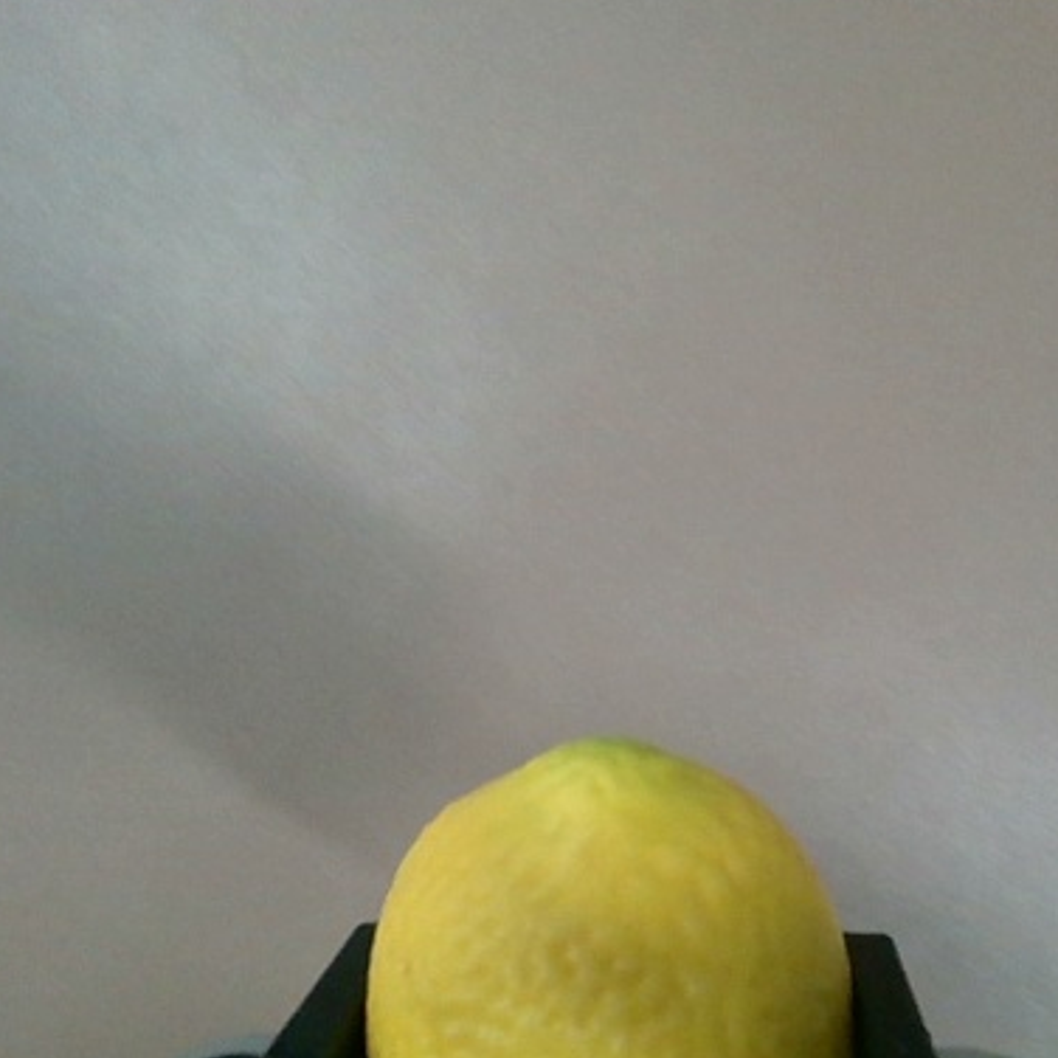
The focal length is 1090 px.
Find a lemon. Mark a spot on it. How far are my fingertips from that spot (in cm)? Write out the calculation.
Where the fingertips would meet: at (624, 1012), depth ≈ 16.4 cm
Lemon: at (612, 1003), depth ≈ 12.5 cm
Forward = object depth − fingertip depth = 12.5 − 16.4 = -3.9 cm
Right of the fingertips ≈ 0.1 cm
Down from the fingertips ≈ -1.6 cm
Total distance = √(forward² + right² + down²) = √((-3.9)² + 0.1² + (-1.6)²) = 4.2 cm
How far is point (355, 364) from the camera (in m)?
0.278
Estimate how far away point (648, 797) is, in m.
0.143
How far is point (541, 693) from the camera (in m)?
0.288
